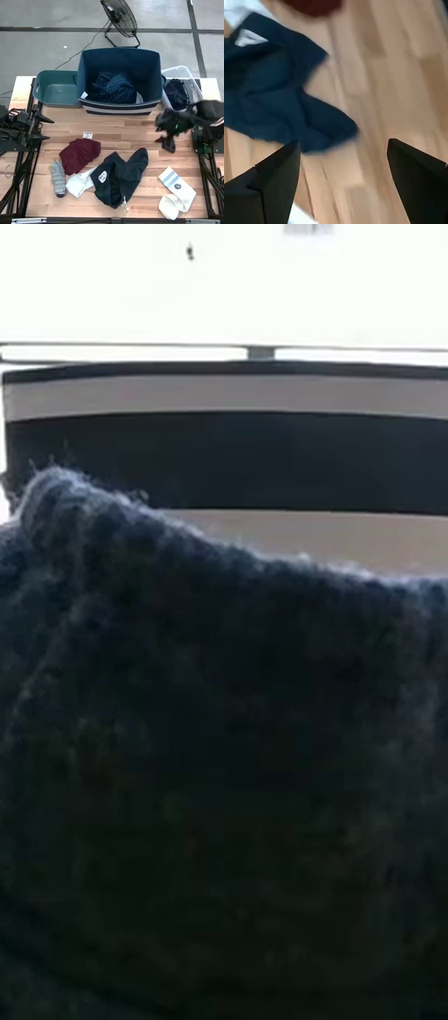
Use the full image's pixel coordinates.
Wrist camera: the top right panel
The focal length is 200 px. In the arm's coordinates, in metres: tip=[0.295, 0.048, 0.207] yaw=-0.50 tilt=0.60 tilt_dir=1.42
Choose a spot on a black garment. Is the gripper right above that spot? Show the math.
Black garment: at (262, 93)
Where the gripper would land: (365, 152)
Gap right in the image ≈ -0.149 m
Gap up in the image ≈ 0.086 m
Image right, in the arm's axes = (cos(yaw), sin(yaw)) = (cos(-0.50), sin(-0.50)) = (0.878, -0.479)
Image up, in the arm's axes = (-sin(yaw), cos(yaw)) = (0.479, 0.878)
Move = gap right × image right + gap up × image up = -0.149 × (0.878, -0.479) + 0.086 × (0.479, 0.878) = (-0.090, 0.147) m
Target = tip + move = (0.295, 0.048) + (-0.090, 0.147) = (0.205, 0.195) m
Distance to move = √((-0.090)² + 0.147²) = 0.172 m
Lined up (within 0.02 m)? 0.172 ≥ 0.02, so no
